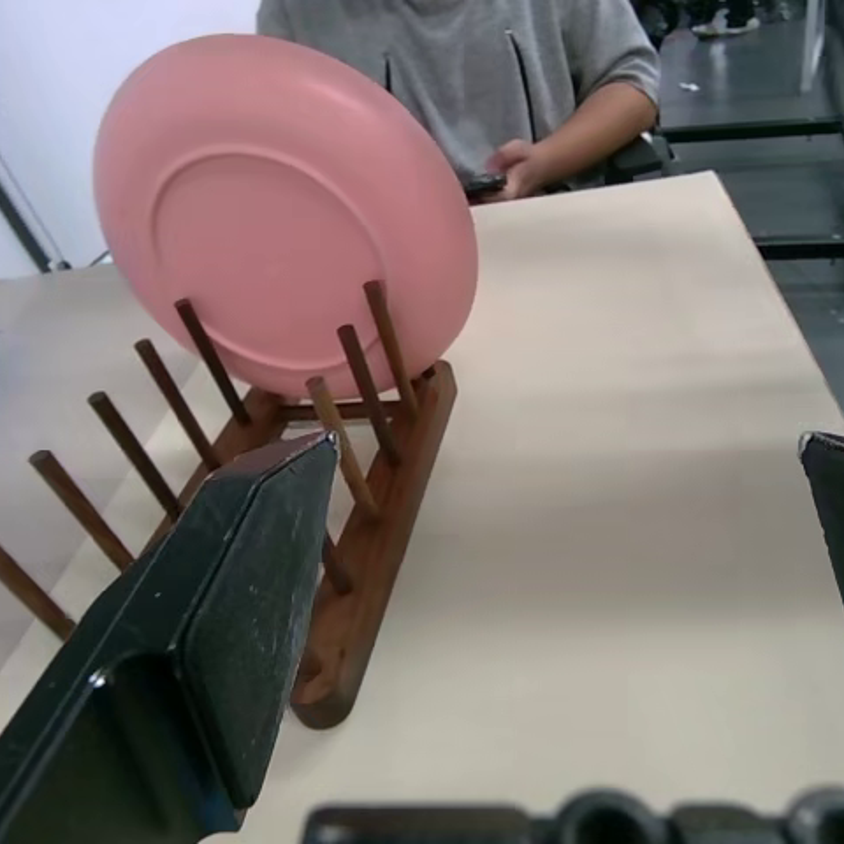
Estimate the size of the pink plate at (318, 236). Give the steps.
Actual size ≈ 19.4 cm
Edges: (106, 114), (464, 320)
Size in pixels = sqrt((464 - 106)^2 + (320 - 114)^2) = 413 px
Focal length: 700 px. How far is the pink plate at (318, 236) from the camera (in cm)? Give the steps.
Distance from the camera = focal length * actual size / size in pixels = 700 * 19.4 / 413 = 32.9 cm
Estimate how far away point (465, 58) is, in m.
0.927
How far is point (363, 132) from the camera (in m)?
0.306
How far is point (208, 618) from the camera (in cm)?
6.3
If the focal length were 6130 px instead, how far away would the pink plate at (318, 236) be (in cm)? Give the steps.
Distance from the camera = focal length * actual size / size in pixels = 6130 * 19.4 / 413 = 287.9 cm
